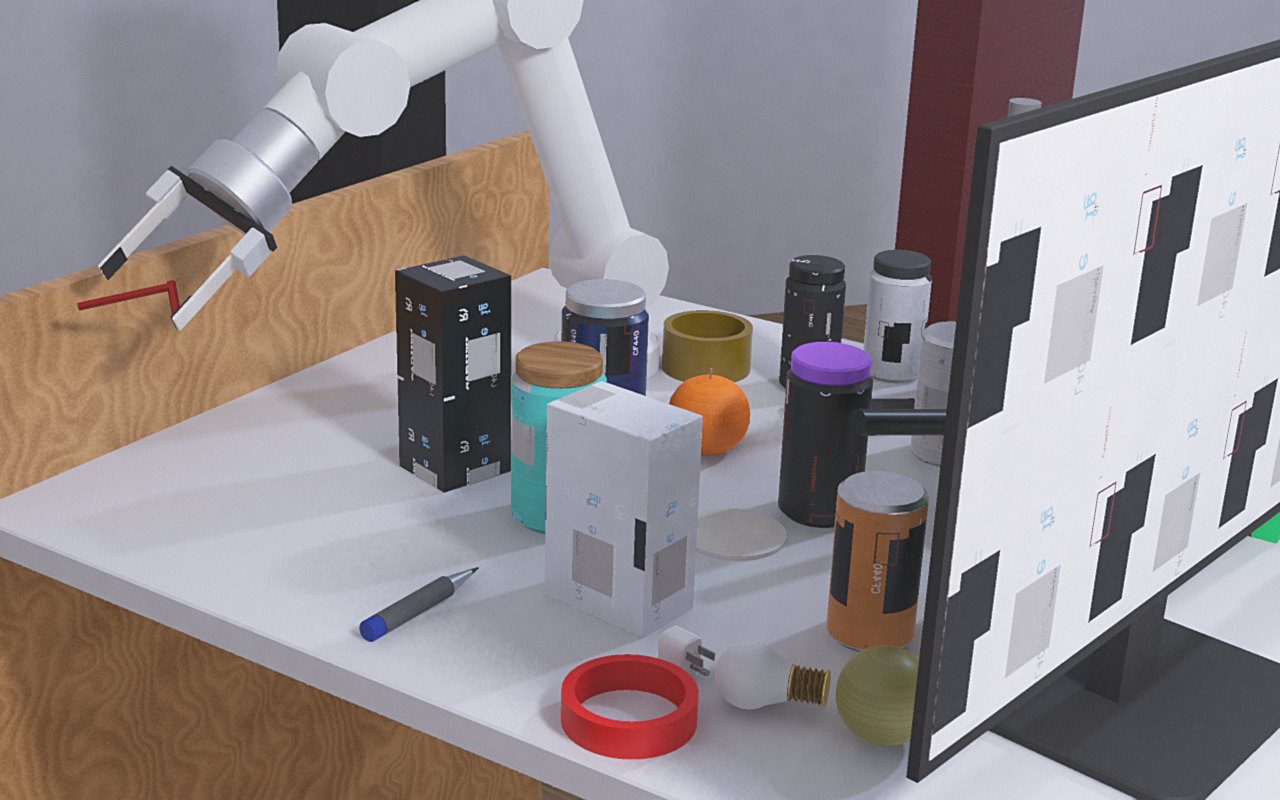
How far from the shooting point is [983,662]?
0.984 meters

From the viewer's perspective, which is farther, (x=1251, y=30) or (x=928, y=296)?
(x=1251, y=30)

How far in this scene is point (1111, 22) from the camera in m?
4.680

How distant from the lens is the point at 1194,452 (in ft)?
3.733

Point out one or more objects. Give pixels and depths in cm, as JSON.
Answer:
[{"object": "box", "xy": [454, 371], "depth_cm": 145.3}, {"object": "coaster", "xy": [738, 534], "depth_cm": 142.5}]

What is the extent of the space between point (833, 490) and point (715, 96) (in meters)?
3.044

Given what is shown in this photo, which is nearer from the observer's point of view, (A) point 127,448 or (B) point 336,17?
(A) point 127,448

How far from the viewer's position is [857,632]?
1.254 meters

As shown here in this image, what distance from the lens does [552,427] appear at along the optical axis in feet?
4.163

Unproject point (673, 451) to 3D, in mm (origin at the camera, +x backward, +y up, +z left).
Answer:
(-1236, -37, -24)

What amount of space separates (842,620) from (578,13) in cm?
62.5

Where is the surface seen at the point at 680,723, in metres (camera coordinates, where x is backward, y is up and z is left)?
(-1.134, -0.215, -0.027)

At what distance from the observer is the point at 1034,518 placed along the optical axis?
0.980 m

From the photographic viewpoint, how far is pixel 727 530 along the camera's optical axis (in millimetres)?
1431

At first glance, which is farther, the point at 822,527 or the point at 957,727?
the point at 822,527

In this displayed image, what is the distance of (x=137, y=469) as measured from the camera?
1513mm

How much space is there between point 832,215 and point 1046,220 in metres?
3.749

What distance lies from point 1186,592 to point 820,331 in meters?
0.468
